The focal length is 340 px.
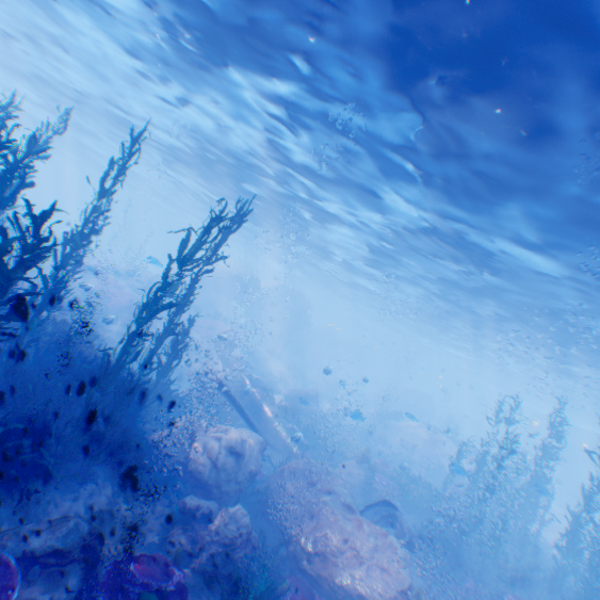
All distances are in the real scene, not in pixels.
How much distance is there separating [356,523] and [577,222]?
11.2 m

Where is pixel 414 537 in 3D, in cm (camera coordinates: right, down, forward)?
(349, 730, 1095)

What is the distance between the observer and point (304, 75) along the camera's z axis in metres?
10.3

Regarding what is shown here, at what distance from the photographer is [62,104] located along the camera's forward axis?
84.3ft

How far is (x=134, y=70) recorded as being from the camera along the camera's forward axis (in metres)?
15.0

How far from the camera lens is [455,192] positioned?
12.5m

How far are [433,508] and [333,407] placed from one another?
1472 cm

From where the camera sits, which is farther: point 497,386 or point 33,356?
point 497,386

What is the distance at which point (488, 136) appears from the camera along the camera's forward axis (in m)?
9.36

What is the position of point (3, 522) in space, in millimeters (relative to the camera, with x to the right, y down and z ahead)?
(-5782, 4329, 6565)

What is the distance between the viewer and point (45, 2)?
13.1m

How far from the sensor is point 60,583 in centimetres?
603

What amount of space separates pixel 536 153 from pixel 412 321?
33.4 m

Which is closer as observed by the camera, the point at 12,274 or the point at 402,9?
the point at 12,274

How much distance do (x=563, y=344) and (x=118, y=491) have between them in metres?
26.1

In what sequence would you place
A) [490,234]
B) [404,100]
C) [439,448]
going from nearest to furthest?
[404,100], [490,234], [439,448]

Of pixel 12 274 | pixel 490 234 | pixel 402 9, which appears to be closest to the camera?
pixel 12 274

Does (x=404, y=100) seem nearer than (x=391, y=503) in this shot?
Yes

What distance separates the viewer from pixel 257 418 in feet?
59.8

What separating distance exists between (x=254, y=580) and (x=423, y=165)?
12679mm

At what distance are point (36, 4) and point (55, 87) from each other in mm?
10975

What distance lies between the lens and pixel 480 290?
68.4 ft

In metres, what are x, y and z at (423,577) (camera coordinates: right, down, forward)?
(4.66, 10.50, 13.58)
